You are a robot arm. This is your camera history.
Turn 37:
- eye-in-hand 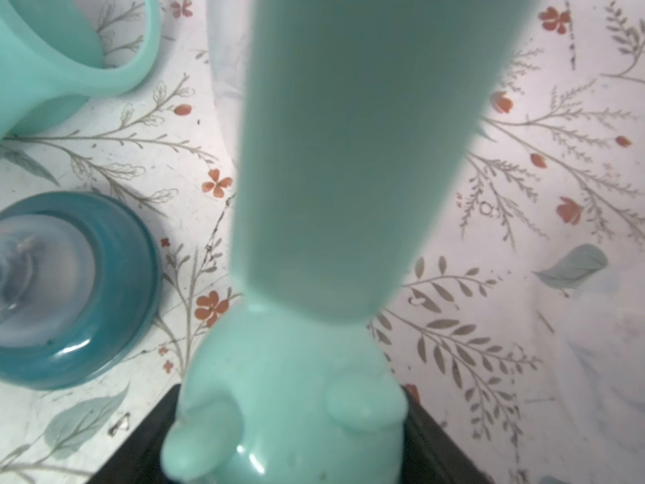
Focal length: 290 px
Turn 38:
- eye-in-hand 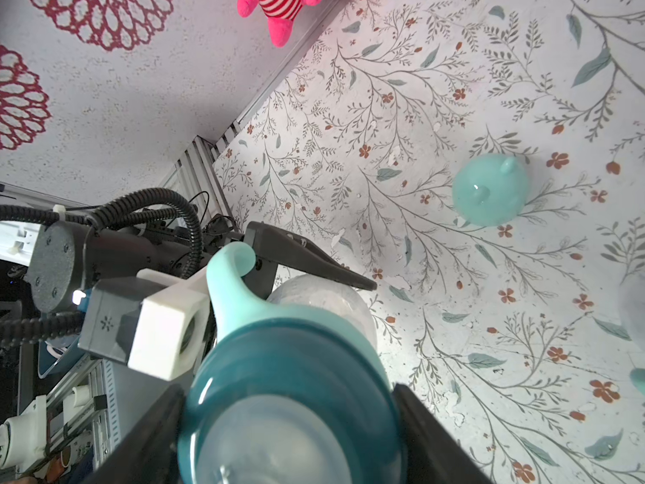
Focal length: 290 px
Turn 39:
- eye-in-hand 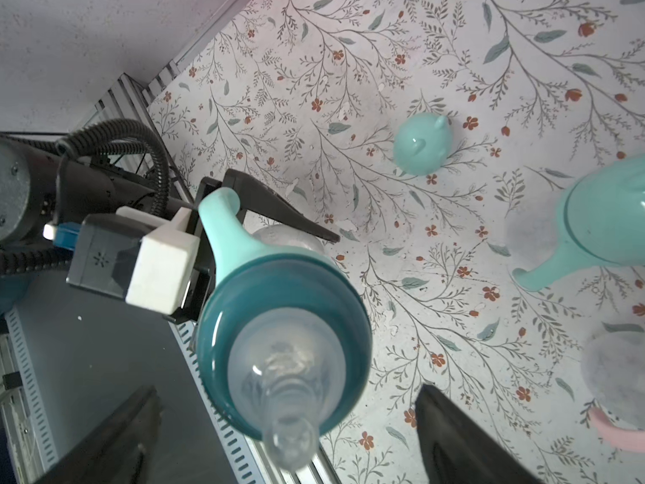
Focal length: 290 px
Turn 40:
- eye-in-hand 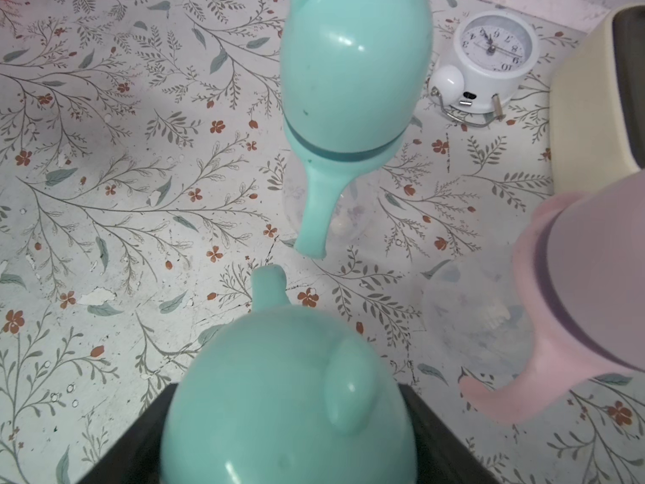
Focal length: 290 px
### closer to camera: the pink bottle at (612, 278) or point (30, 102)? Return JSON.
{"answer": "pink bottle at (612, 278)"}

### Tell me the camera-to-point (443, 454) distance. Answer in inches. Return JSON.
{"answer_in": 2.9}

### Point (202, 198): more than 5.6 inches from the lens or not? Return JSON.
{"answer": true}

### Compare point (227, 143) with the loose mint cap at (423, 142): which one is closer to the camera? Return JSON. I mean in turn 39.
{"answer": "loose mint cap at (423, 142)"}

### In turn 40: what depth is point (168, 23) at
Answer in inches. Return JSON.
{"answer_in": 13.6}

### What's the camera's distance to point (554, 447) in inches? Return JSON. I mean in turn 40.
{"answer_in": 9.1}

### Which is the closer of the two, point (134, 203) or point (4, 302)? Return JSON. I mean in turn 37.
{"answer": "point (4, 302)"}

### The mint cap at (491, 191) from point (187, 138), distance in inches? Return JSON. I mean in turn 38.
{"answer_in": 23.7}

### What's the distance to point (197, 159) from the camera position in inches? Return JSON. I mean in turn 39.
{"answer_in": 18.5}

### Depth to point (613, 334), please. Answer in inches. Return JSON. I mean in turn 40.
{"answer_in": 4.7}

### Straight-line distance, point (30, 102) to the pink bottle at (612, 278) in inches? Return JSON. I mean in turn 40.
{"answer_in": 19.8}

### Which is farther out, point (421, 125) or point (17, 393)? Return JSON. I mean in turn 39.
{"answer": "point (17, 393)"}

